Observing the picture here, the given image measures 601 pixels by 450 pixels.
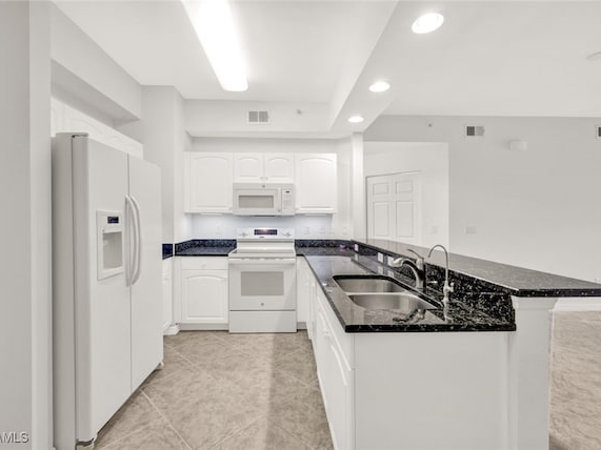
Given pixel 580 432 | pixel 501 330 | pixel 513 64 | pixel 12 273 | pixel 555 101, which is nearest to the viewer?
pixel 501 330

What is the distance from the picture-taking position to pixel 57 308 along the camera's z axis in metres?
1.67

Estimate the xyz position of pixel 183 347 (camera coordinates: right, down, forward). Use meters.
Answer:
(-1.16, 1.22, 3.09)

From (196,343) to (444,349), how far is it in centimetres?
265

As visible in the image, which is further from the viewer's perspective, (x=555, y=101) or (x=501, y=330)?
(x=555, y=101)

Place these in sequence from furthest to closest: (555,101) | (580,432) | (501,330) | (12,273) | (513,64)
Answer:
(555,101) → (513,64) → (580,432) → (12,273) → (501,330)

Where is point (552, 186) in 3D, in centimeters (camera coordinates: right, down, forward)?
(351, -54, 451)

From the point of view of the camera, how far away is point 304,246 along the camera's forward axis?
13.9ft

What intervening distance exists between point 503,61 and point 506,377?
9.46 ft

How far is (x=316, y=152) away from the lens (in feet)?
13.9

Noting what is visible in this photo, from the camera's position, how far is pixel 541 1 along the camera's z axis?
206 cm

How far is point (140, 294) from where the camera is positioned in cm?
220

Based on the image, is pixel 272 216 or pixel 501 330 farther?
pixel 272 216

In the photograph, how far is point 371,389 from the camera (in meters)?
1.22

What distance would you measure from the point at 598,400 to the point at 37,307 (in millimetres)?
3543

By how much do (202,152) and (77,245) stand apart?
7.66 feet

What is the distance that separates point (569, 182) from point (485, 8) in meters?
3.99

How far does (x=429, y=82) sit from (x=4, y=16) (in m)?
3.39

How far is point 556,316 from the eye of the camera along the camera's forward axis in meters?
4.11

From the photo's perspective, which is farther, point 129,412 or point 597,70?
point 597,70

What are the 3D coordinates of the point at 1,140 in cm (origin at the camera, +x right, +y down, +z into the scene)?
(-145, -41, 148)

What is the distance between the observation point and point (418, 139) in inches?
171

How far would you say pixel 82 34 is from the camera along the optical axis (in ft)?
7.94
